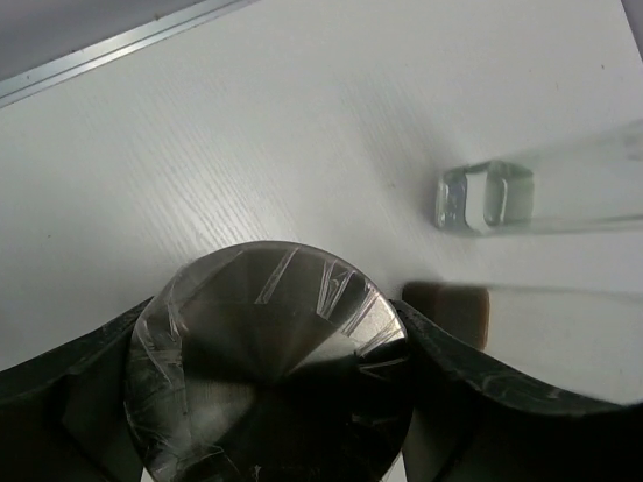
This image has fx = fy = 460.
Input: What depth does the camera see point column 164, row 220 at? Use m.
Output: 0.299 m
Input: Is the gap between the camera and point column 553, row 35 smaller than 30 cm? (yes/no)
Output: no
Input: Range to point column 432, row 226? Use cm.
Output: 38.9 cm
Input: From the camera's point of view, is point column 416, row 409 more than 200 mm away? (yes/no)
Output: no
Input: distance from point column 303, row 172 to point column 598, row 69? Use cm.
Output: 34.5 cm
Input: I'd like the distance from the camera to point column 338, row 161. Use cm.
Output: 35.5 cm
